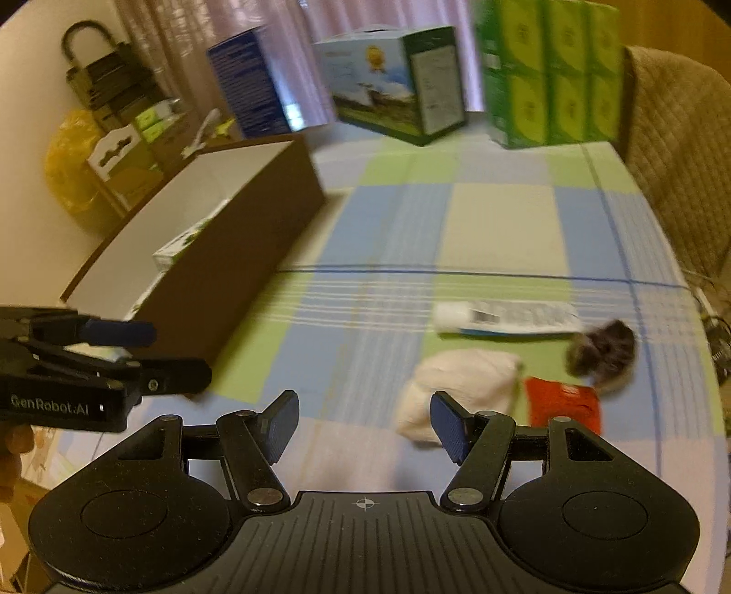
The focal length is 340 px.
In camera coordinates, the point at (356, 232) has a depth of 16 in.
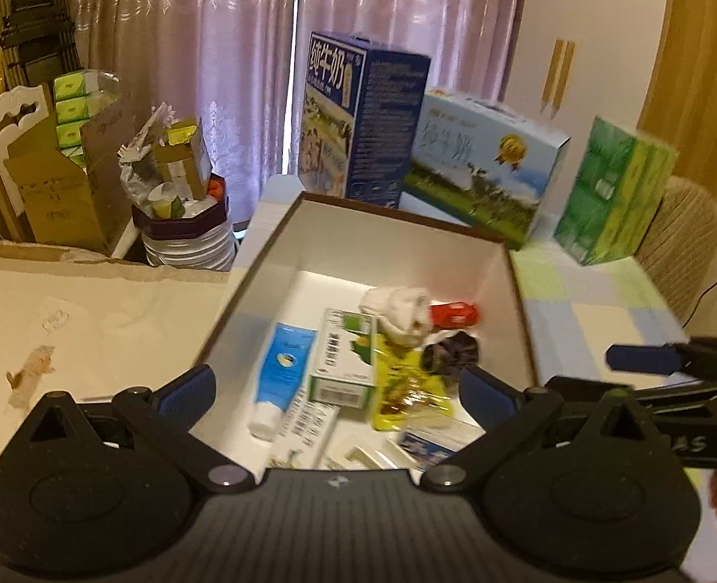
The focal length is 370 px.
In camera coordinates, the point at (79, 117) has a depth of 34 in.
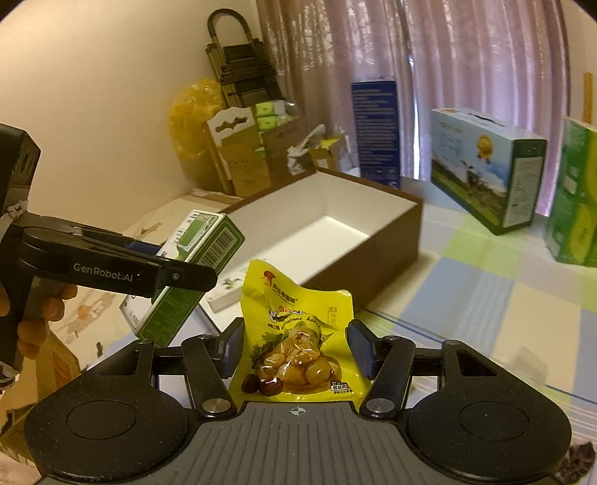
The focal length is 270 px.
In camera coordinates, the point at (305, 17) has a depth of 49 in.
